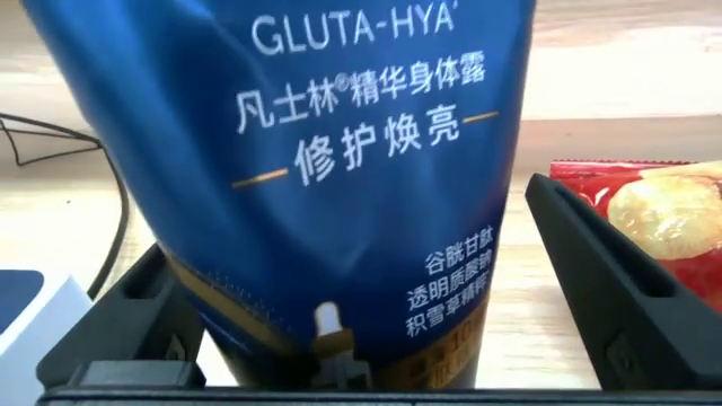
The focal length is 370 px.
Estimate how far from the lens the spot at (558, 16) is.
33.3 cm

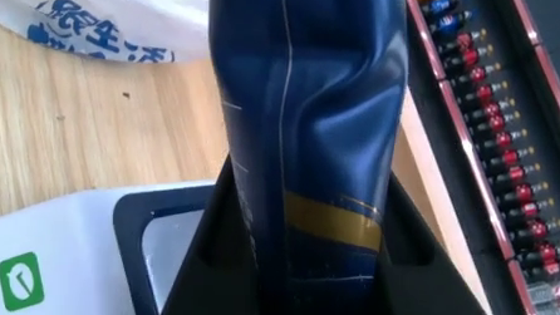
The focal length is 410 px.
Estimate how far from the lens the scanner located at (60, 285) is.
14.1 cm

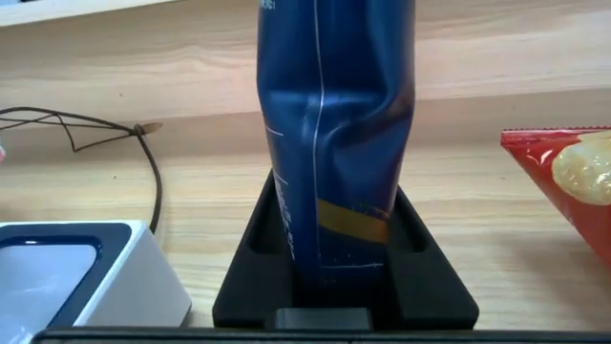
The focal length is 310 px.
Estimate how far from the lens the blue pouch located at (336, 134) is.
5.6 cm

